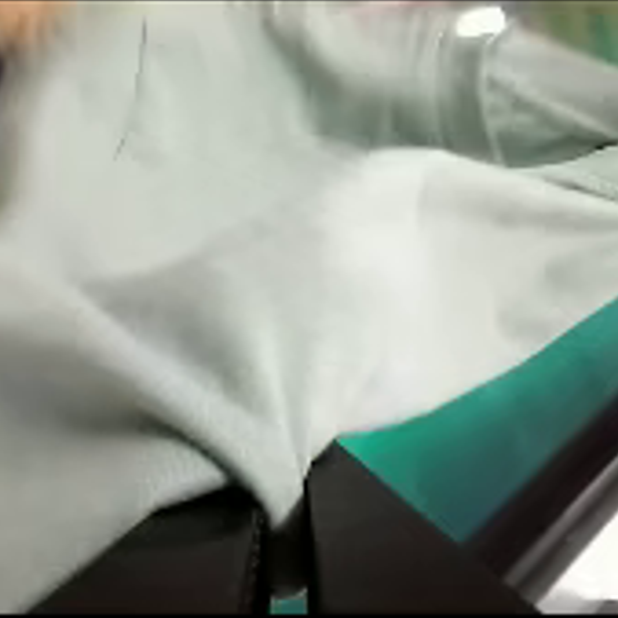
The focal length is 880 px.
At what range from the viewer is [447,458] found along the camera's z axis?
0.645 meters

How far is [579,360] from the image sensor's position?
29.83 inches

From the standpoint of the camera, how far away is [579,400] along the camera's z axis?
0.750 meters

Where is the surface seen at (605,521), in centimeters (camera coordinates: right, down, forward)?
(24.8, 17.8, 73.9)

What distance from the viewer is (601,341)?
78.0 cm

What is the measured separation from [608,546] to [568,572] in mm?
57

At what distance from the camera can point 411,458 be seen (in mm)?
622

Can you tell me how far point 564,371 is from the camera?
2.440 ft

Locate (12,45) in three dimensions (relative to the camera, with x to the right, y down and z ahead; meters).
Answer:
(-0.167, -0.148, 0.492)

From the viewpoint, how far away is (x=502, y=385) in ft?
2.268

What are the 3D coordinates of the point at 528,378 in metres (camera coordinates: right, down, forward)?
(0.177, 0.056, 0.712)

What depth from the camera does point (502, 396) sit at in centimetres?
69.0

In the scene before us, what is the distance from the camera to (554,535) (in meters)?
0.702
